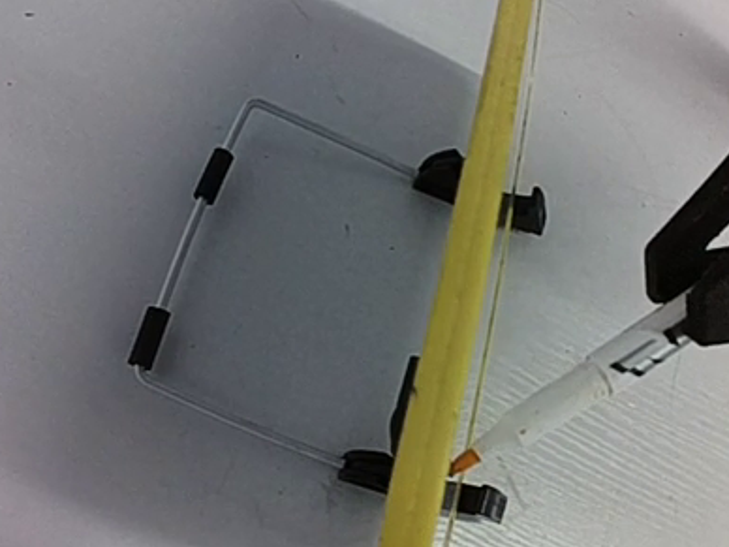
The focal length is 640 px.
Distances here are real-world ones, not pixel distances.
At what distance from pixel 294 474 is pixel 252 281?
0.093m

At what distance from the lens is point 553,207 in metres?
0.362

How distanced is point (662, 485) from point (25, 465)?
31.7 cm

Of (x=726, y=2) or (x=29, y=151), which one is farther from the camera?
(x=726, y=2)

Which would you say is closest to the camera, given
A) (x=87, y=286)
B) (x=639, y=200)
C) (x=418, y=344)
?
(x=87, y=286)

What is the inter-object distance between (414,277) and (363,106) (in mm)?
107

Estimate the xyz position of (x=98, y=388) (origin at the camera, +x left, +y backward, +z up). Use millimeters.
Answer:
(118, -265, -51)

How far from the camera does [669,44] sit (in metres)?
0.465

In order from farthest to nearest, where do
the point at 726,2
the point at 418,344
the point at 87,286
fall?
the point at 726,2 → the point at 418,344 → the point at 87,286

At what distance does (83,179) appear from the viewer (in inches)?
11.81

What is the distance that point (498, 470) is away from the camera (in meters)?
0.292

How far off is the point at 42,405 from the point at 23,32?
0.219m

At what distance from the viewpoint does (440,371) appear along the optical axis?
72 millimetres

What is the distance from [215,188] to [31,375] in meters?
0.126

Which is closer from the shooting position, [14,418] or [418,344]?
[14,418]

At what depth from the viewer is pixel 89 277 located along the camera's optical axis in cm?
28.2

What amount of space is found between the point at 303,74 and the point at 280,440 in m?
0.206

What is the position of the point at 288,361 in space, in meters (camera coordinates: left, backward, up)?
(0.035, -0.291, -0.041)

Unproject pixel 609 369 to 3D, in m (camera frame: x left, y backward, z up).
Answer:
(-0.049, -0.121, -0.020)

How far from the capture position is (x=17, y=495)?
237 mm

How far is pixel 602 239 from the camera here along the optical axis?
36.2 cm

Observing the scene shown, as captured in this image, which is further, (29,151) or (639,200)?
(639,200)

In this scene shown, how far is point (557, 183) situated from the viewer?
370mm
